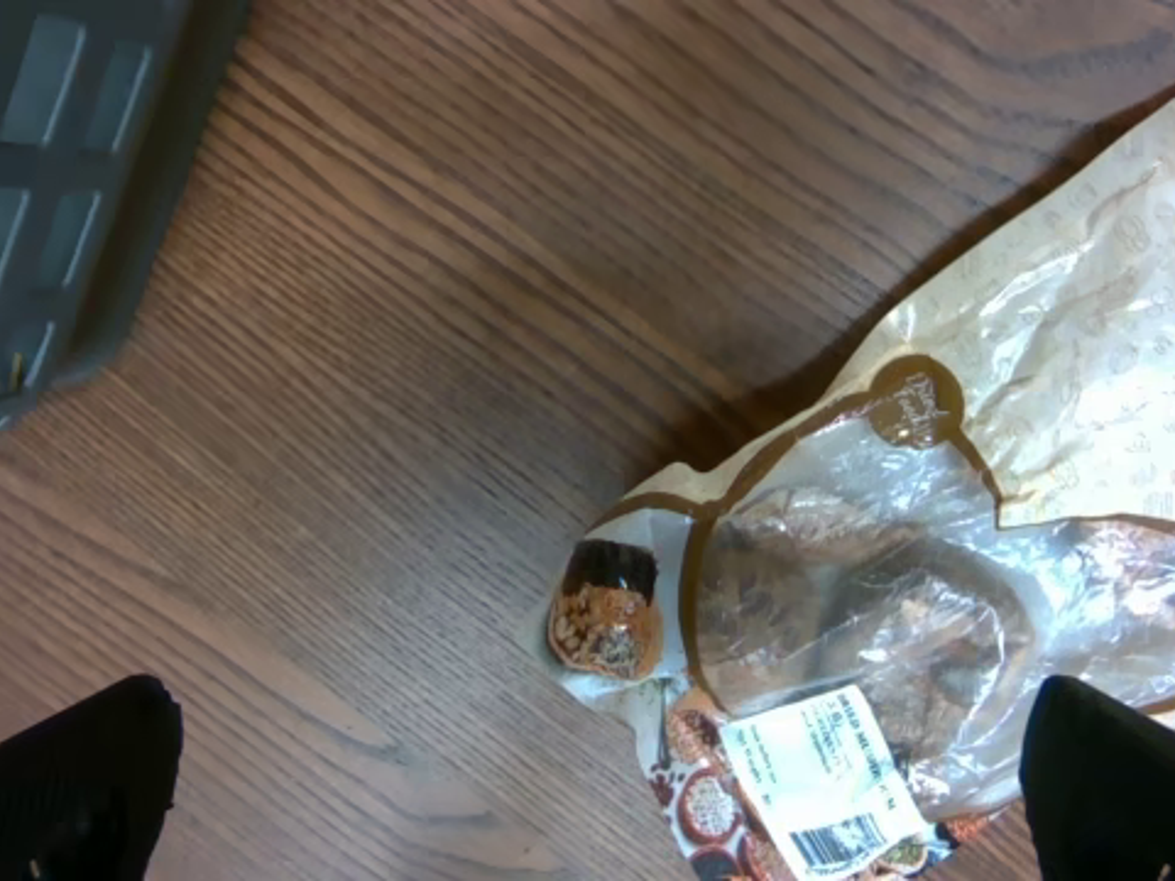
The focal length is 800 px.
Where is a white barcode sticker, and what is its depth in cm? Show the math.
Position in the image: (821, 781)
Endpoints: (760, 814), (888, 752)
Apparent size = √((888 - 760)² + (814 - 752)²) = 142 px
Real size ≈ 3.8 cm
Distance from the camera = focal length · real size / apparent size = 800 · 3.8 / 142 = 21.4 cm
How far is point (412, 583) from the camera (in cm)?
25.3
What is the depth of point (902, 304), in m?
0.20
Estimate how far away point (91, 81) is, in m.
0.17
